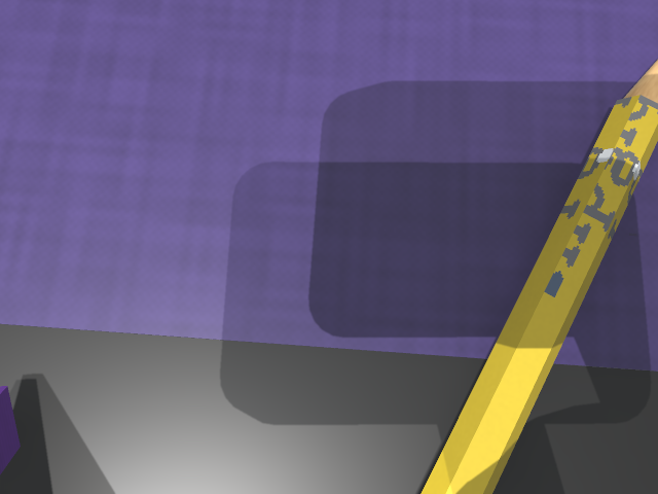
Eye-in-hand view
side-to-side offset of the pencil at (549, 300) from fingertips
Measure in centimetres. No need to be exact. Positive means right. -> 2
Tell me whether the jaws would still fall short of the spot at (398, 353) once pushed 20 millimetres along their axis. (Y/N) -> N
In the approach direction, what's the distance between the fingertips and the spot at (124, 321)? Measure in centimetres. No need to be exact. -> 1
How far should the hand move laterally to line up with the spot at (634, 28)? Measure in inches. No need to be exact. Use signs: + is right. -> 2
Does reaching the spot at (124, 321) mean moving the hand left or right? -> left
